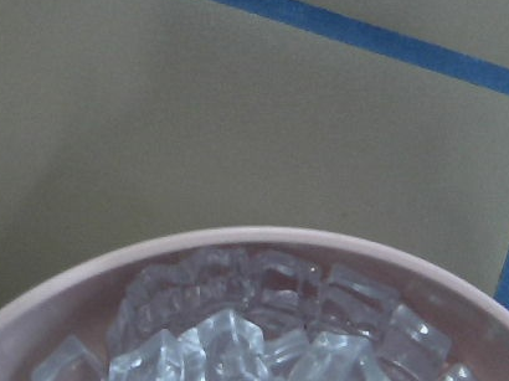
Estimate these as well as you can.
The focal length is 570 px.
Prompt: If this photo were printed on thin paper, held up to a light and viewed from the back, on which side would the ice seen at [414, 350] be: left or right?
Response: Left.

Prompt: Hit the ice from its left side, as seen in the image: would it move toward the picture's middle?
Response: No.

